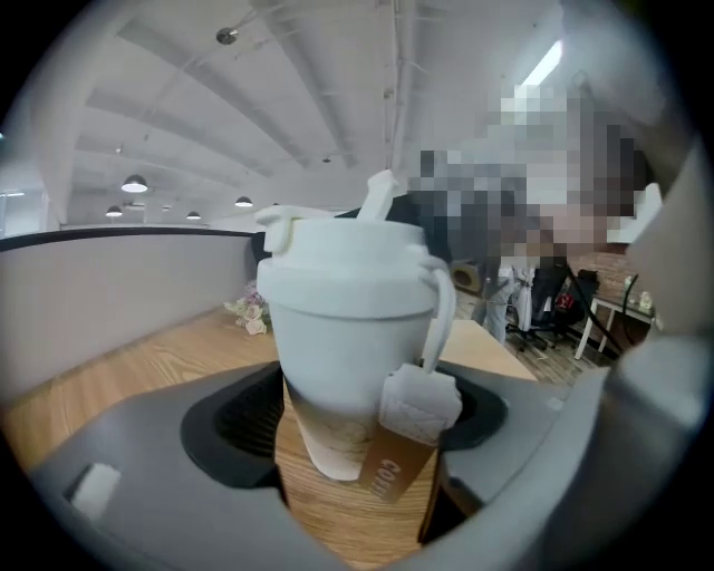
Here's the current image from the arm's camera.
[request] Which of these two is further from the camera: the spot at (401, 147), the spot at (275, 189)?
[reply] The spot at (275, 189).
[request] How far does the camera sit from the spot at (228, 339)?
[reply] About 0.298 m.
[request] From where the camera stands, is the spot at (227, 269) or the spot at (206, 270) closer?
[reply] The spot at (206, 270).
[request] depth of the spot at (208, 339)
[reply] About 0.285 m.
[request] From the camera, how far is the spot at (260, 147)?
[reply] About 3.494 m.
